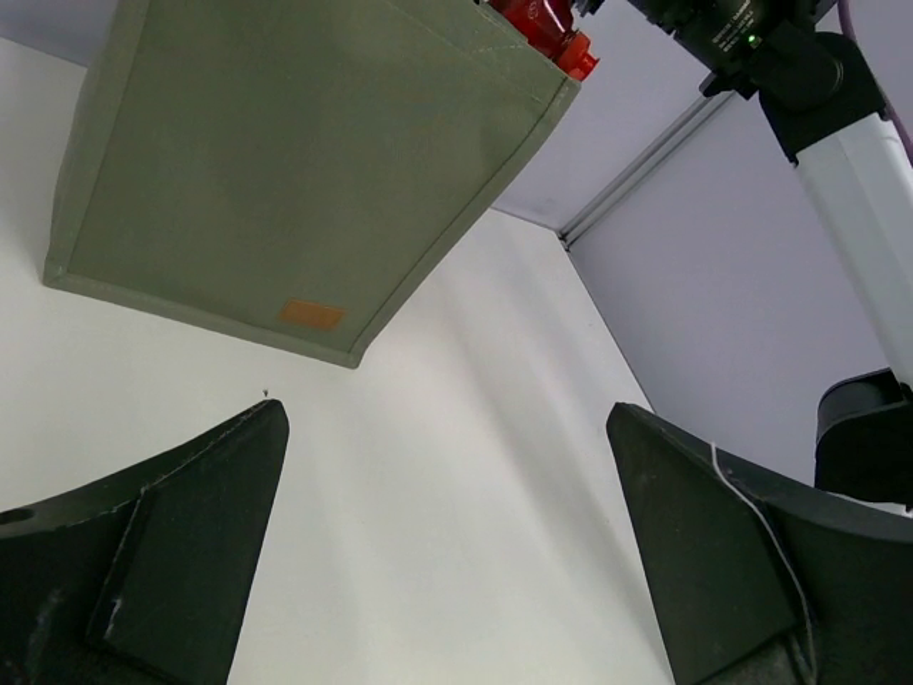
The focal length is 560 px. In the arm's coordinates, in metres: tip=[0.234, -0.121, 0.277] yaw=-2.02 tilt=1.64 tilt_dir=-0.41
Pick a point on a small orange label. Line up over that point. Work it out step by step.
Small orange label: at (321, 317)
Going straight down, the gripper lands at: (165, 659)
Offset right in the image ≈ 0.023 m
Offset up in the image ≈ 0.255 m
Image right, in the arm's axes = (cos(yaw), sin(yaw)) = (cos(-2.02), sin(-2.02)) = (-0.434, -0.901)
Image up, in the arm's axes = (-sin(yaw), cos(yaw)) = (0.901, -0.434)
Move = offset right × image right + offset up × image up = 0.023 × (-0.434, -0.901) + 0.255 × (0.901, -0.434) = (0.220, -0.131) m
New position = tip + move = (0.234, -0.121) + (0.220, -0.131) = (0.454, -0.252) m
Distance to move = √(0.220² + (-0.131)²) = 0.256 m
Lined up to begin with (within 0.02 m)? 0.256 ≥ 0.02, so no
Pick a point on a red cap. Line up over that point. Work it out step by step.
Red cap: at (575, 60)
Going straight down, the gripper lands at: (165, 659)
Offset right in the image ≈ 0.056 m
Offset up in the image ≈ 0.269 m
Image right, in the arm's axes = (cos(yaw), sin(yaw)) = (cos(-2.02), sin(-2.02)) = (-0.434, -0.901)
Image up, in the arm's axes = (-sin(yaw), cos(yaw)) = (0.901, -0.434)
Move = offset right × image right + offset up × image up = 0.056 × (-0.434, -0.901) + 0.269 × (0.901, -0.434) = (0.218, -0.167) m
New position = tip + move = (0.234, -0.121) + (0.218, -0.167) = (0.452, -0.288) m
Distance to move = √(0.218² + (-0.167)²) = 0.275 m
Lined up to begin with (within 0.02 m)? 0.275 ≥ 0.02, so no
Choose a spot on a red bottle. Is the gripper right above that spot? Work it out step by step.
Red bottle: at (539, 24)
Going straight down, the gripper lands at: (165, 659)
Offset right in the image ≈ 0.027 m
Offset up in the image ≈ 0.276 m
Image right, in the arm's axes = (cos(yaw), sin(yaw)) = (cos(-2.02), sin(-2.02)) = (-0.434, -0.901)
Image up, in the arm's axes = (-sin(yaw), cos(yaw)) = (0.901, -0.434)
Move = offset right × image right + offset up × image up = 0.027 × (-0.434, -0.901) + 0.276 × (0.901, -0.434) = (0.237, -0.144) m
New position = tip + move = (0.234, -0.121) + (0.237, -0.144) = (0.471, -0.265) m
Distance to move = √(0.237² + (-0.144)²) = 0.277 m
Lined up (within 0.02 m)? 0.277 ≥ 0.02, so no
